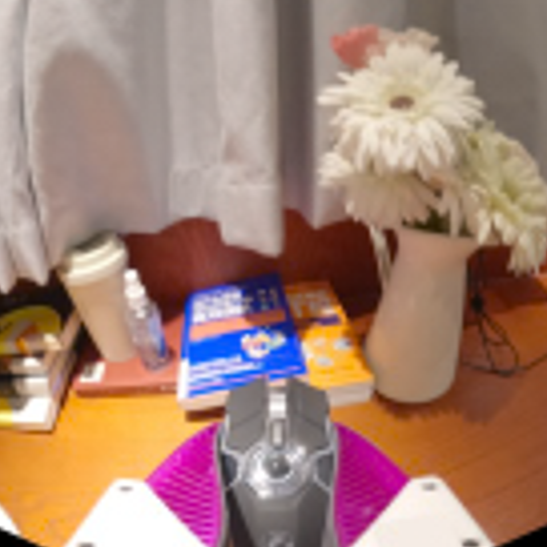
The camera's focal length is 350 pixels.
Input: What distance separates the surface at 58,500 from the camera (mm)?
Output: 272 mm.
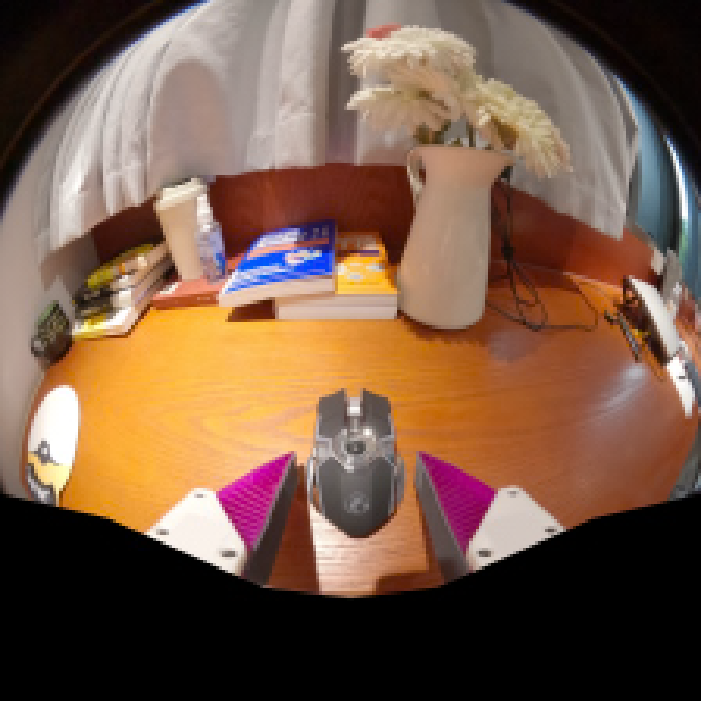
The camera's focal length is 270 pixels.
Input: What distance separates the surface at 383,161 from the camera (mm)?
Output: 308 mm.
